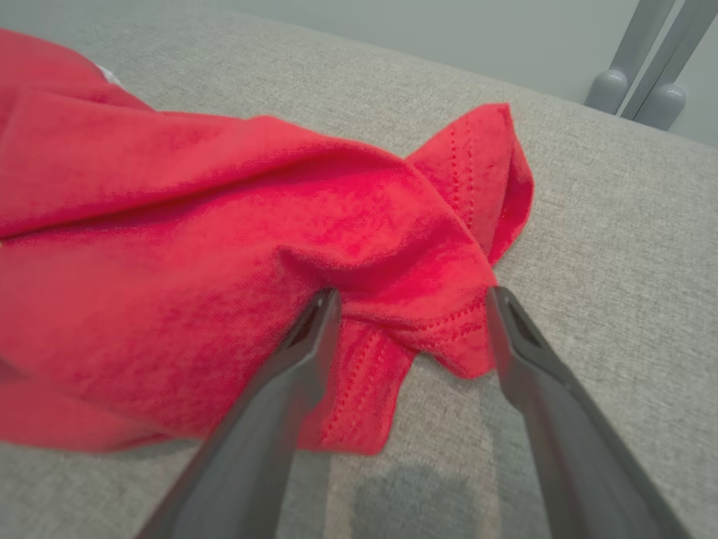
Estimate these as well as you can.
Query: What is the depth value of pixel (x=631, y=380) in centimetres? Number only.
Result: 11.0
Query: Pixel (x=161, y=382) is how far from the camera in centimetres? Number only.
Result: 7.8
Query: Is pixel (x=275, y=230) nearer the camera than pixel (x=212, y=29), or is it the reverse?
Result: pixel (x=275, y=230)
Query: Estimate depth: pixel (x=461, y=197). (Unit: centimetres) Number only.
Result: 10.7
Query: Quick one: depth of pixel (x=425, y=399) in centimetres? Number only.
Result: 11.3
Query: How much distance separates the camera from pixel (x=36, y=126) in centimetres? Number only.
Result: 10.0
